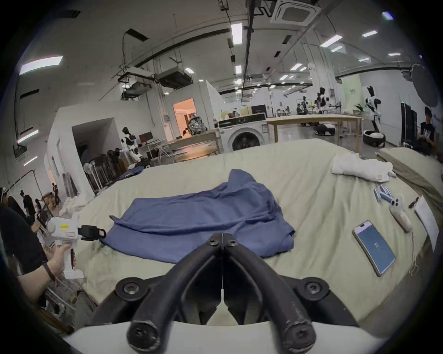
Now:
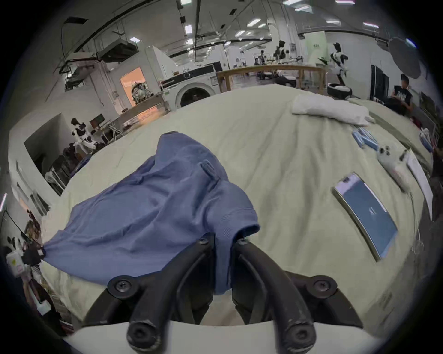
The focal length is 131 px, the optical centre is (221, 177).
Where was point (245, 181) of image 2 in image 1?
[298, 223]
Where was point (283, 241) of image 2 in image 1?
[319, 260]
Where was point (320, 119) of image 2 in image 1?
[352, 178]
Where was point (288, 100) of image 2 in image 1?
[329, 159]
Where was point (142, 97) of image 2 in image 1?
[197, 130]
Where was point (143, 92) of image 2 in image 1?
[199, 126]
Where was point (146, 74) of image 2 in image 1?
[197, 106]
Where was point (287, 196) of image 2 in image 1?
[324, 234]
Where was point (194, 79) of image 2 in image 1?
[247, 124]
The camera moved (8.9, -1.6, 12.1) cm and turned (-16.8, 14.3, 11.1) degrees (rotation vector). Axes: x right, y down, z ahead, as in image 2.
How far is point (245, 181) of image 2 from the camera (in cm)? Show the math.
Same point in image 1: (298, 223)
Lens distortion: too large to triangulate
Depth ≈ 22.8 cm
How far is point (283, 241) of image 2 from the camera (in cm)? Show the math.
Same point in image 1: (319, 260)
Lens distortion: too large to triangulate
Depth ≈ 14.3 cm
